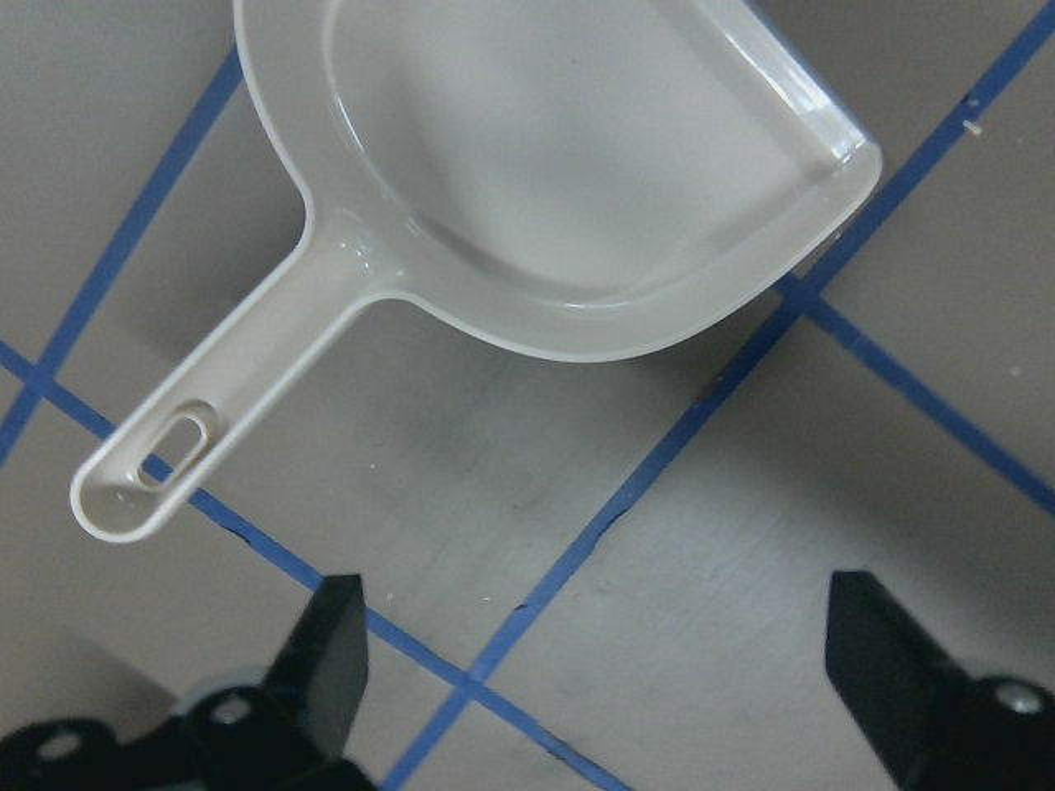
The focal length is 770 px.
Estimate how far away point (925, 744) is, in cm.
8.0
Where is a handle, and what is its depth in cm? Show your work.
Pixel: (284, 325)
Edges: (88, 531), (359, 245)
Span in the image = sqrt((359 - 88)**2 + (531 - 245)**2) = 394 px
Real span ~ 12.9 cm
Depth = focal length * real span / span in the image = 770 * 12.9 / 394 = 25.2 cm
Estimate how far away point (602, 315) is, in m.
0.323
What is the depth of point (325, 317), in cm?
26.7
